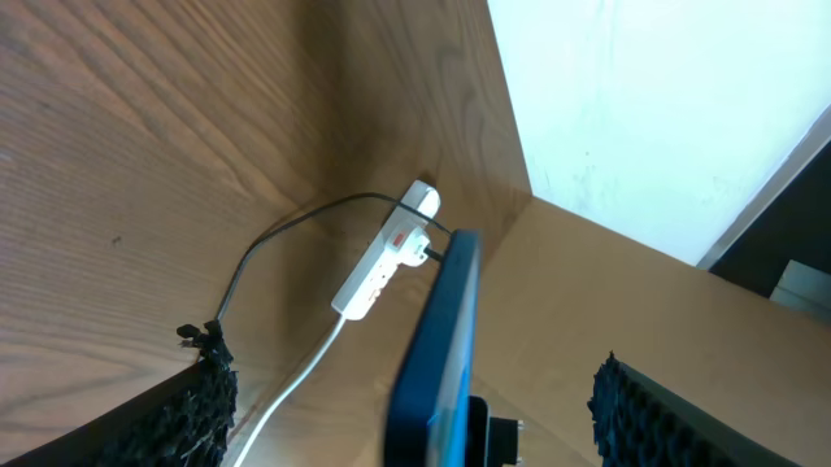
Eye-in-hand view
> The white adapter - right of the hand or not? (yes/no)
no
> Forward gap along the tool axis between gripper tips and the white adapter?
about 15.6 in
